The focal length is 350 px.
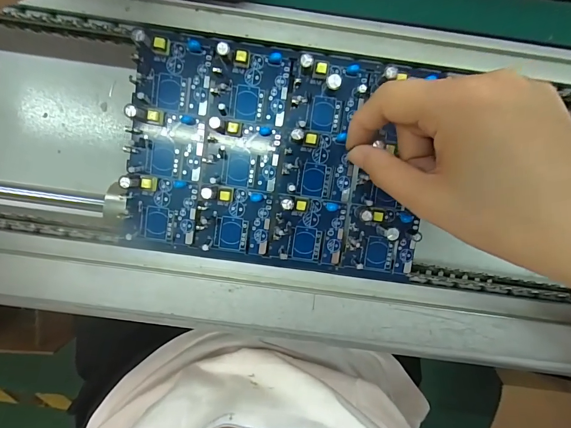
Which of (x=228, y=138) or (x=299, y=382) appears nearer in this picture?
(x=228, y=138)

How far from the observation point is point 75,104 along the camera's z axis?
322 mm

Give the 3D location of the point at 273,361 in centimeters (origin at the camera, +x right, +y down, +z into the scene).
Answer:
(-1.0, 11.7, 27.9)

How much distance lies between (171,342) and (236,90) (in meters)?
0.245

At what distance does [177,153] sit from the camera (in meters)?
0.224

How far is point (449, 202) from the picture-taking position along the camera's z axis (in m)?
0.160

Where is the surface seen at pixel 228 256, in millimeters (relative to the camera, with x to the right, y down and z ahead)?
(-38, 28, 232)

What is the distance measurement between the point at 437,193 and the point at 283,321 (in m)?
0.125

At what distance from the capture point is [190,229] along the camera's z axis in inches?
9.11

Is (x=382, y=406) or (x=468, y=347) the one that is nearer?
(x=468, y=347)

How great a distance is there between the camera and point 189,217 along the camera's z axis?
0.230 meters

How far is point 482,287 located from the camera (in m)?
0.242

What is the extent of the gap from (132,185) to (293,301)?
0.403ft

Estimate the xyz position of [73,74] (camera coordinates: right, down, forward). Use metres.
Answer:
(-0.190, -0.125, 0.314)

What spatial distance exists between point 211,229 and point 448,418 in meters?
1.297

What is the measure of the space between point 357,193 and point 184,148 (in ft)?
0.379

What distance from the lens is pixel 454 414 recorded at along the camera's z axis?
3.805 ft

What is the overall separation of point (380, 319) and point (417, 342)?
1.15 inches

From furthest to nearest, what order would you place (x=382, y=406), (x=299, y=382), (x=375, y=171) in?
(x=382, y=406) → (x=299, y=382) → (x=375, y=171)

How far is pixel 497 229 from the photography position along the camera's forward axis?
151 millimetres

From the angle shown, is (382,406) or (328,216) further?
(382,406)

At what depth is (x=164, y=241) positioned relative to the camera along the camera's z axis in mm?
232

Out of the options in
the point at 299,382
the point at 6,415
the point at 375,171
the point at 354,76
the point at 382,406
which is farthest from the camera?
the point at 6,415
